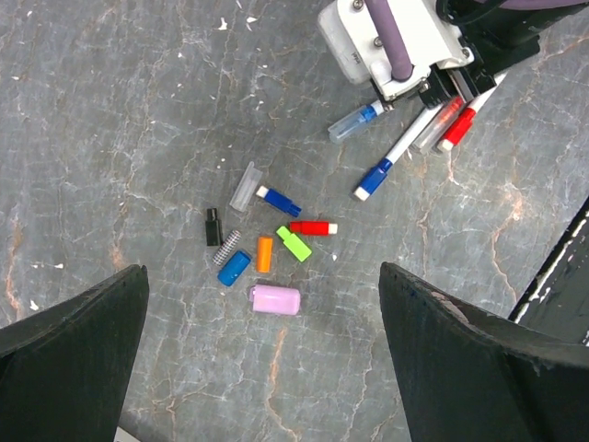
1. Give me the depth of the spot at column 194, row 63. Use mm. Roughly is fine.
Around 348 mm.
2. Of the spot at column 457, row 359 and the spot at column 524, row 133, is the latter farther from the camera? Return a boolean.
True
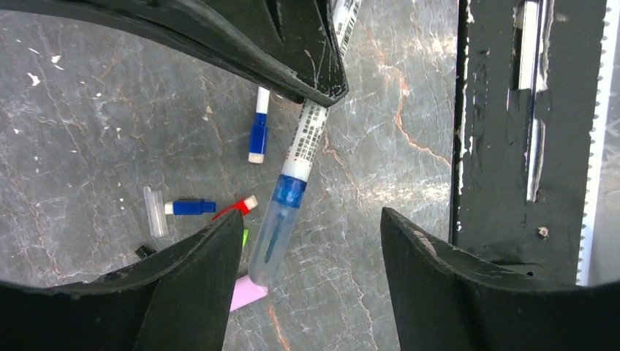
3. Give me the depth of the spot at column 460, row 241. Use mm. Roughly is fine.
Around 287 mm.
